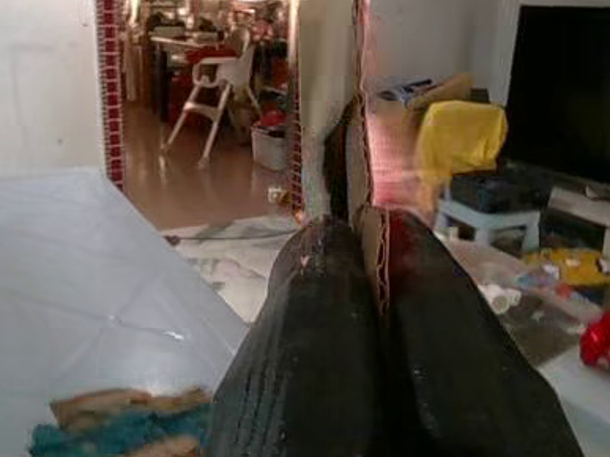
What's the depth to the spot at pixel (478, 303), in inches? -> 2.8 inches.
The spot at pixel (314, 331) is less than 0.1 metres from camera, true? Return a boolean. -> True
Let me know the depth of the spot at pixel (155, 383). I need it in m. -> 0.443 metres.
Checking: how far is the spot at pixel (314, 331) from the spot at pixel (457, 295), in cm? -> 1.8 centimetres.
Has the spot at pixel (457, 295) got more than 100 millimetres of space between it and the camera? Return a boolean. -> False
